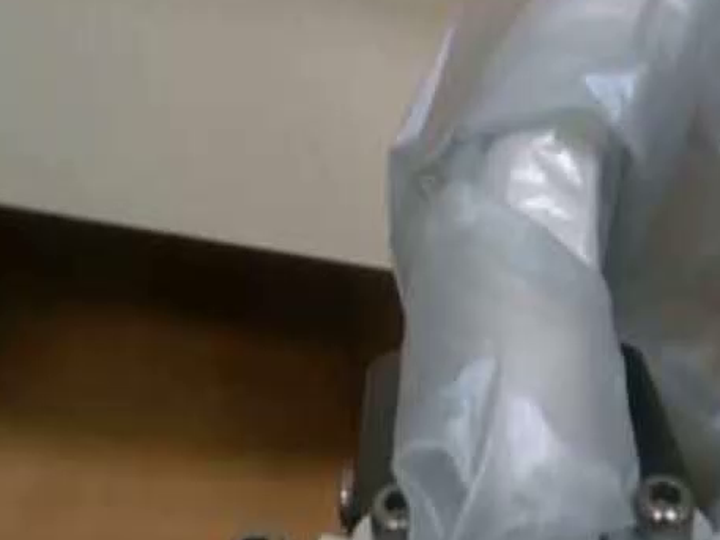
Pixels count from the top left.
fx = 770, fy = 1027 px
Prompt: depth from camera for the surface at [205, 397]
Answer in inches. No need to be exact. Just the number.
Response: 24

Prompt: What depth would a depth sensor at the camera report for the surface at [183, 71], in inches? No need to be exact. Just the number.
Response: 14

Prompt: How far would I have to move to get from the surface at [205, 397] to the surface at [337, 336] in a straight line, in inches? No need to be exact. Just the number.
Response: 5

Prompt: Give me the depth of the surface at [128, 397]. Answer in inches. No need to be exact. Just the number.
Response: 23

